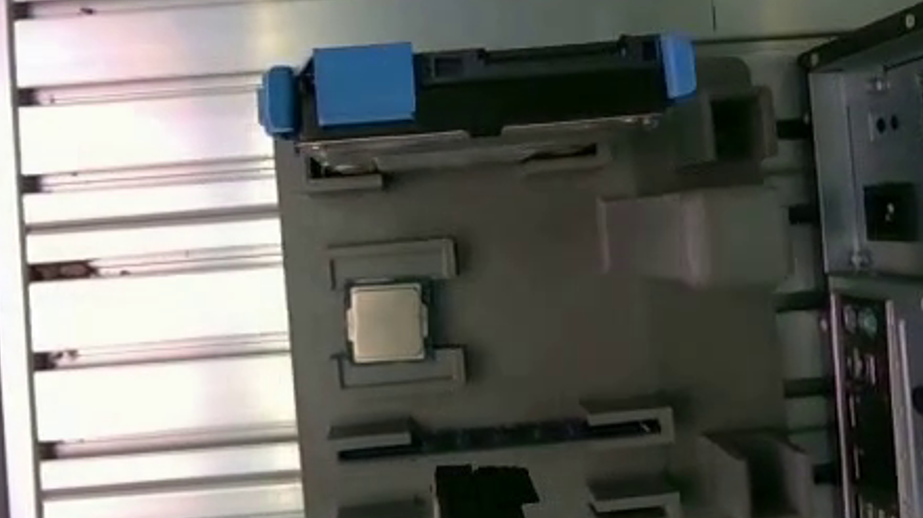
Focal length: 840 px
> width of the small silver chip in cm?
3.3
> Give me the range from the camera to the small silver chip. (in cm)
35.5
